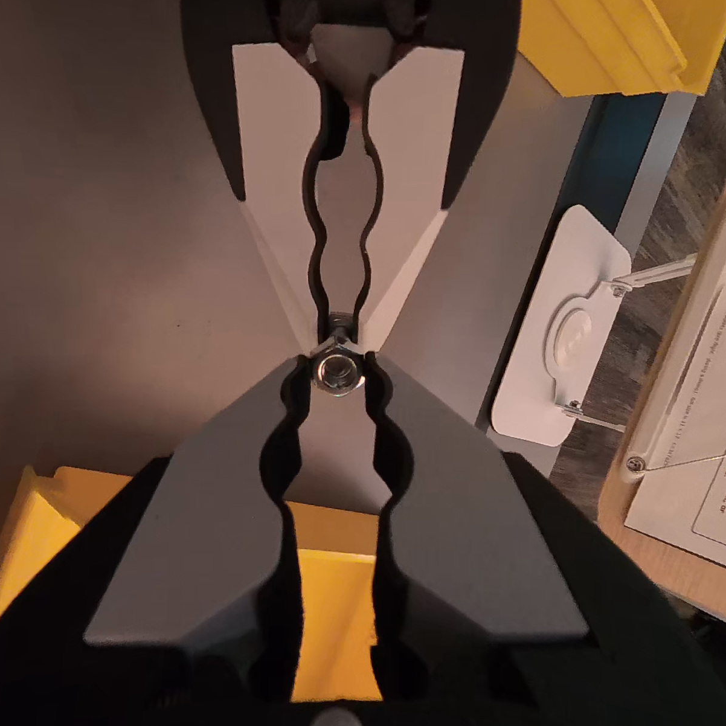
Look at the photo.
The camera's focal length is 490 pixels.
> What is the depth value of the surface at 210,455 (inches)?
The surface at 210,455 sits about 3.7 inches away.
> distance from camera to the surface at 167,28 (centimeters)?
Roughly 23.6 centimeters.
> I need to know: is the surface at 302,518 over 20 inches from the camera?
no
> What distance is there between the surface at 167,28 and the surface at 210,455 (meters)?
It comes to 0.231 meters.
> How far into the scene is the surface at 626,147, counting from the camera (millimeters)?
Estimated at 509 millimeters.
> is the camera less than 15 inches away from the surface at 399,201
yes
